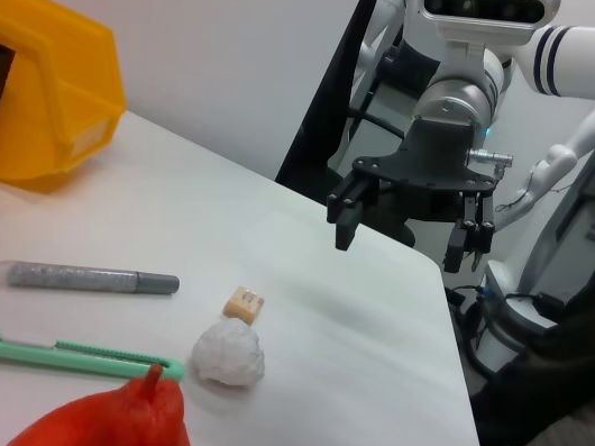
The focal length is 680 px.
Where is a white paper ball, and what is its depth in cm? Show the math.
Position in the image: (228, 356)
Endpoints: (192, 352), (263, 352)
Size in the image = 263 - 192 = 71 px
Physical size ≈ 4.2 cm
Depth = focal length · physical size / size in the image = 680 · 4.2 / 71 = 40.2 cm
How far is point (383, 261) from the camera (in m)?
0.756
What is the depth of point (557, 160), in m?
2.388
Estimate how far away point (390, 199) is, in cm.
47.2
